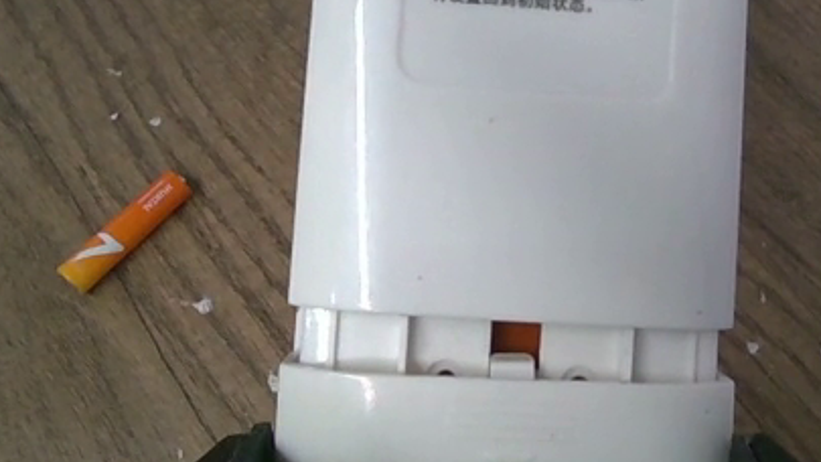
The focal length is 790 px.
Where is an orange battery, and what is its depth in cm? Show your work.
Pixel: (165, 197)
Edge pixels: (69, 283), (184, 180)
Span in pixels = √((184 − 69)² + (283 − 180)²) = 154 px
Actual span ≈ 4.3 cm
Depth = focal length × actual span ÷ span in pixels = 790 × 4.3 ÷ 154 = 22.1 cm
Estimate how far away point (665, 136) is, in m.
0.09
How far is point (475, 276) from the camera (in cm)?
8.7
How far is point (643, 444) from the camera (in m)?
0.09
